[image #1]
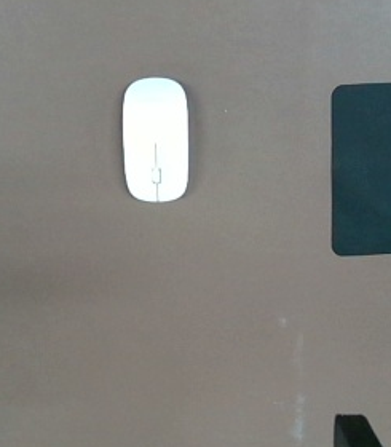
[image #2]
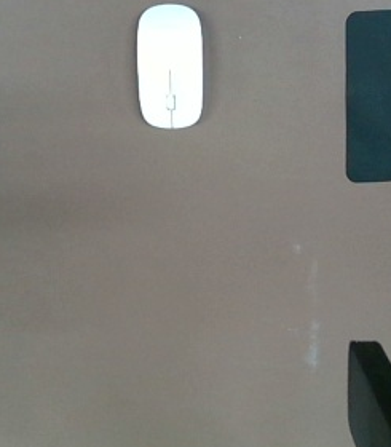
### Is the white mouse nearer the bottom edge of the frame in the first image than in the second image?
yes

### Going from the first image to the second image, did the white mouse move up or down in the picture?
up

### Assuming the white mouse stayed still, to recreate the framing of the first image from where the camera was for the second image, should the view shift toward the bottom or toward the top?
toward the top

